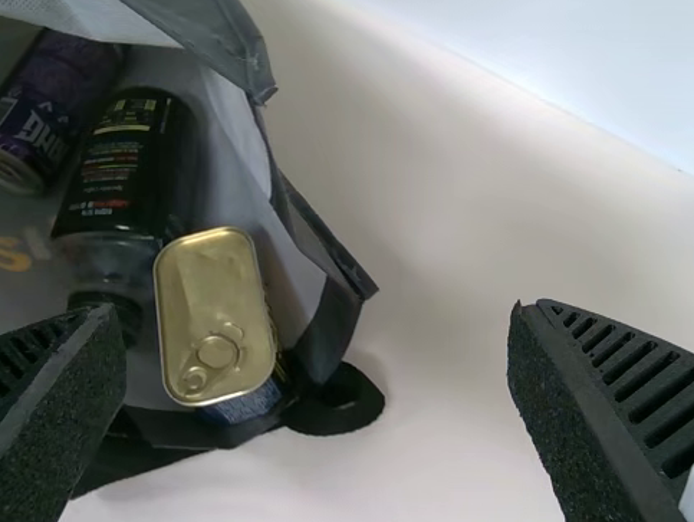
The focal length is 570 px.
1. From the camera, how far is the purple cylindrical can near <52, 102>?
Around 0.381 metres
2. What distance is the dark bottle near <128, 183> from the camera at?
Around 0.321 metres
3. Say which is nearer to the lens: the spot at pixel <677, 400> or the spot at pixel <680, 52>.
The spot at pixel <677, 400>
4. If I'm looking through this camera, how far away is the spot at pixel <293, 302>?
Around 0.325 metres
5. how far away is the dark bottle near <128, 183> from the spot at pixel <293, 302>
Around 0.115 metres
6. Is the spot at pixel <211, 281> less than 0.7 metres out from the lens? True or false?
True
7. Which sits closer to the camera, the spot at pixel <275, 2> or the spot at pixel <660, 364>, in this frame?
The spot at pixel <660, 364>
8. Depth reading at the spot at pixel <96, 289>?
Around 0.302 metres
